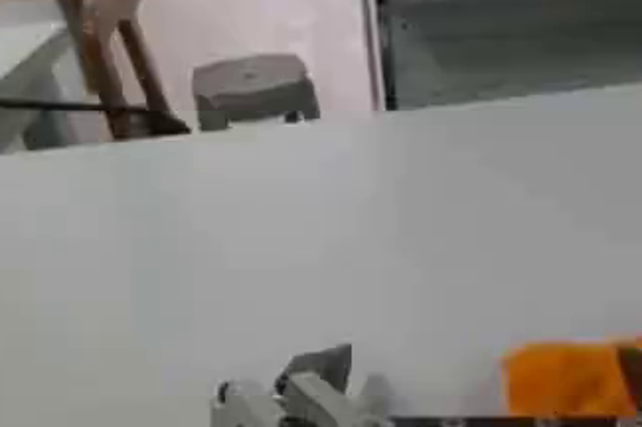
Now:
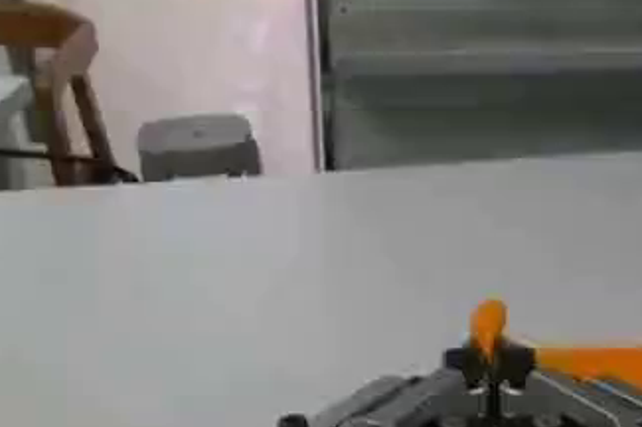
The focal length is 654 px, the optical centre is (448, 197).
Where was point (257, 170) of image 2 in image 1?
[314, 112]
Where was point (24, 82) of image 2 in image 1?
[59, 31]
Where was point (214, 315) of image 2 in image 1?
[268, 300]
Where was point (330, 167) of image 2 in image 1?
[391, 104]
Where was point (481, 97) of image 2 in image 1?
[546, 21]
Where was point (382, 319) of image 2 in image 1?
[477, 301]
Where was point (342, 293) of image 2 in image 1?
[424, 266]
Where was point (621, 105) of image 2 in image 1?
out of view
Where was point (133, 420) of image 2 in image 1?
out of view
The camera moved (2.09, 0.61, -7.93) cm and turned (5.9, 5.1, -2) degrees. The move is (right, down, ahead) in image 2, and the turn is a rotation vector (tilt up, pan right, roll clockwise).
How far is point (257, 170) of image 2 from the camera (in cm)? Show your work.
Same point in image 1: (314, 112)
Lens distortion: small
Without the rotation = (314, 112) rotated by (-5.9, -5.1, 2) degrees = (255, 173)
Disparity in y = 173 - 170 = 3 px, too small to triangulate
Depth by eye ≈ 149.9 cm
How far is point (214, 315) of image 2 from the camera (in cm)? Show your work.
Same point in image 1: (268, 300)
Lens distortion: small
Without the rotation = (268, 300) rotated by (-5.9, -5.1, 2) degrees = (194, 367)
Disparity in y = 367 - 315 = 52 px
Pixels from centre = 367 - 197 = 170 px
Depth = (focal length · move down - pixels from centre · move ahead) / disparity = (654 · 0.61 - 170 · (-7.93)) / 52 = (398.94 - (-1348.1)) / 52 = 1747.04 / 52 = 33.6 cm
